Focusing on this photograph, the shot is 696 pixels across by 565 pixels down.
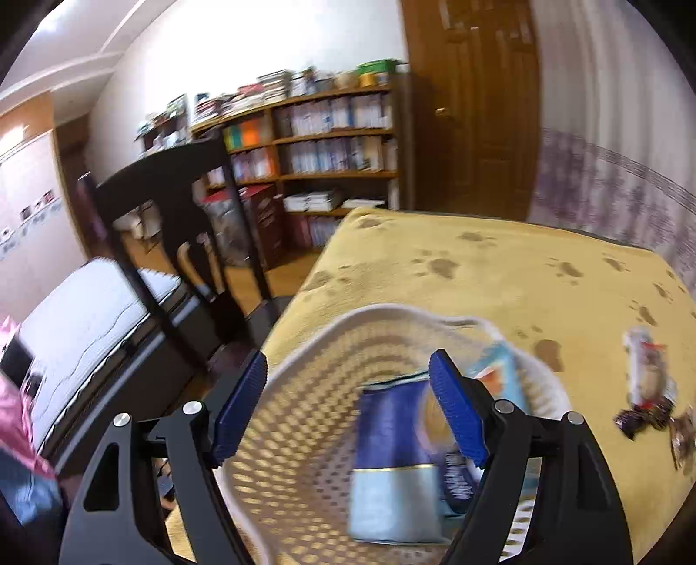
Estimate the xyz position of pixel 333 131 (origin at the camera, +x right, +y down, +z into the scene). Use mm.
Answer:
(-73, -915, 1420)

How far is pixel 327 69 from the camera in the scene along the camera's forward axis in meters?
1.33

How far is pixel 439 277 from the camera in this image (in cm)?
31.6

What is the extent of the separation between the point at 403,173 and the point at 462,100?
0.62 m

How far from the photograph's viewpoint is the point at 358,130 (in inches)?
53.46

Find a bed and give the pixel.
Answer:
[87, 322]

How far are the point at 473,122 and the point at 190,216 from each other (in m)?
1.56

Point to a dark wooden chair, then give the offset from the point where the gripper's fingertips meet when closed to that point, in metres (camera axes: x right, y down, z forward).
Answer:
[183,230], offset (-0.376, -0.160, 0.402)

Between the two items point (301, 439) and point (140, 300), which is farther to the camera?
point (140, 300)

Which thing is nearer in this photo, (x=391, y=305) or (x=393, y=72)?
(x=391, y=305)

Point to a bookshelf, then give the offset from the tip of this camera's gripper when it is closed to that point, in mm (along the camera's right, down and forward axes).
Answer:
(322, 144), offset (-145, -921, 1391)

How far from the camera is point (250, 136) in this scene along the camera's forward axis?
164.7 centimetres

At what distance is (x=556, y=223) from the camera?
1.07m

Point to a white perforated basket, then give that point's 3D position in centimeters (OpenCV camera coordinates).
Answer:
(305, 443), at (-2.8, 11.0, 16.0)

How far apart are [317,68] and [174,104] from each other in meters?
1.59

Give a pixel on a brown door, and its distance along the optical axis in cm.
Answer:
(479, 109), 119.2 cm

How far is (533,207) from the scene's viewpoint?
4.024 ft

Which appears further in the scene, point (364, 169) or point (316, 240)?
point (316, 240)

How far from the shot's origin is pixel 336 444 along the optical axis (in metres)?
0.17

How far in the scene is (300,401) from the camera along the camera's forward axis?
0.16 metres

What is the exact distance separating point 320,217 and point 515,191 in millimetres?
1326

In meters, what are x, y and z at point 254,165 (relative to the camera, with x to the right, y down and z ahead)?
(-0.675, -0.887, 1.773)
